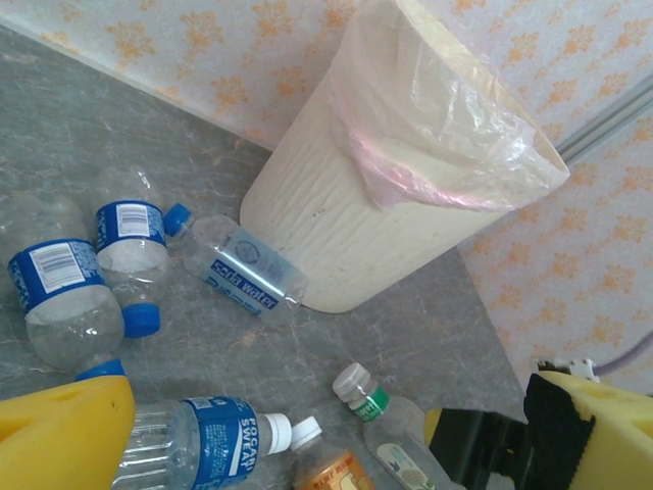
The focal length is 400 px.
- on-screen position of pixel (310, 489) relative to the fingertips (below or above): below
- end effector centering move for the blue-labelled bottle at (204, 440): 8.1 cm left, 16.1 cm down
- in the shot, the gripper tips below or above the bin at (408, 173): below
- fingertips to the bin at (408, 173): 27.2 cm
